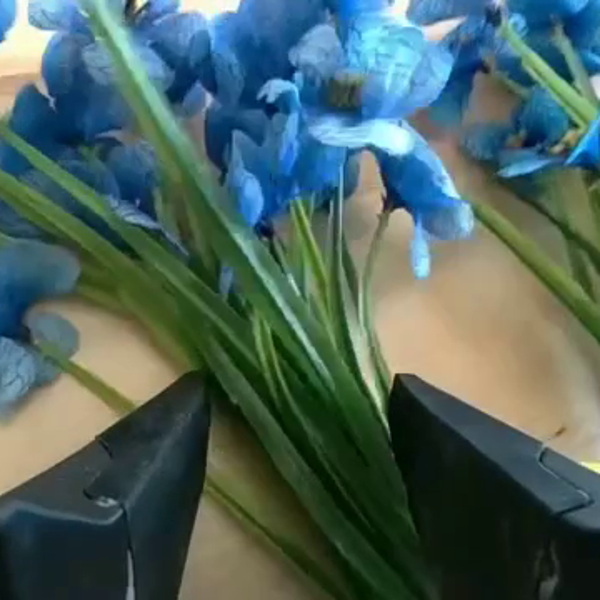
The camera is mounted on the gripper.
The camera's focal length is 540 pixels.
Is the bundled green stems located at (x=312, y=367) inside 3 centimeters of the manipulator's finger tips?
yes

